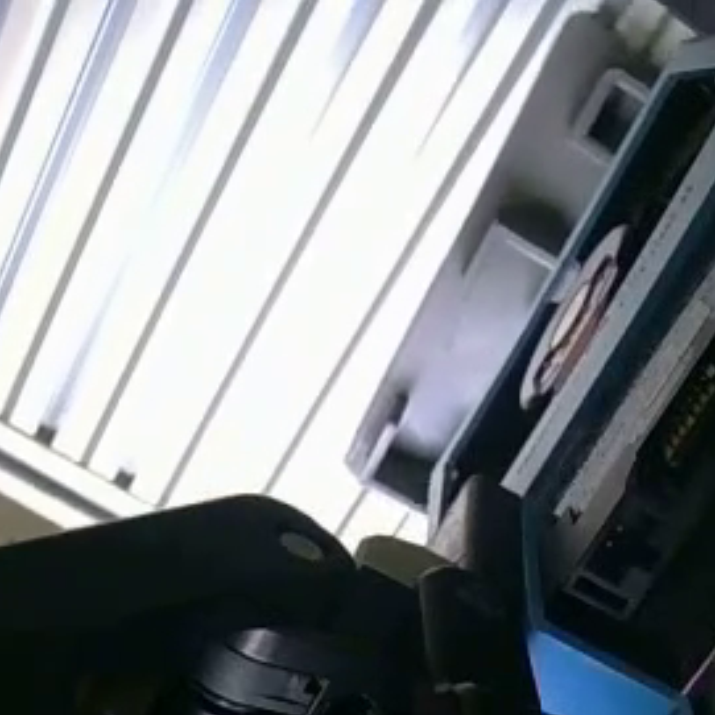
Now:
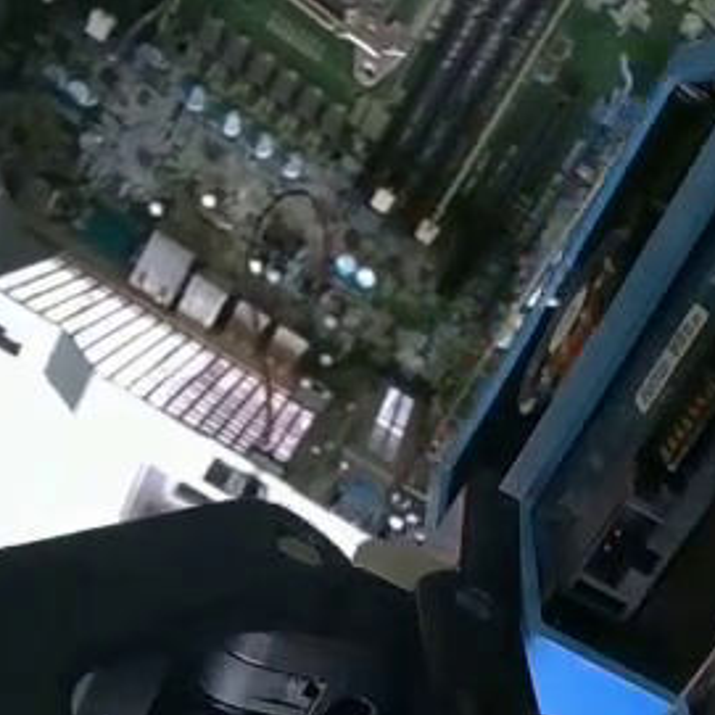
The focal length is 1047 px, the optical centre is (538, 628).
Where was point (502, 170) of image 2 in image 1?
out of view
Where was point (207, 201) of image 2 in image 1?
out of view
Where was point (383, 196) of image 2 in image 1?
out of view
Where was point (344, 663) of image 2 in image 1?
on the gripper
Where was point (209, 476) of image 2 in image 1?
out of view
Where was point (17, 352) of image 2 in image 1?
out of view
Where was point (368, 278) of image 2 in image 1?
out of view
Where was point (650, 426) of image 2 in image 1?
moved
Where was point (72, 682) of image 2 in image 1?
on the gripper
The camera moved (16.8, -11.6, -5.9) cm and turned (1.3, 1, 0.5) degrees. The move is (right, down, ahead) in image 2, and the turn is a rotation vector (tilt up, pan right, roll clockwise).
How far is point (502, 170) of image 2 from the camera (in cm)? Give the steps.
Same point in image 1: out of view, so can't triangulate
Depth ≈ 41.2 cm
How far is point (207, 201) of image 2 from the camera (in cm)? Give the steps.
Same point in image 1: out of view, so can't triangulate
Depth ≈ 40.5 cm
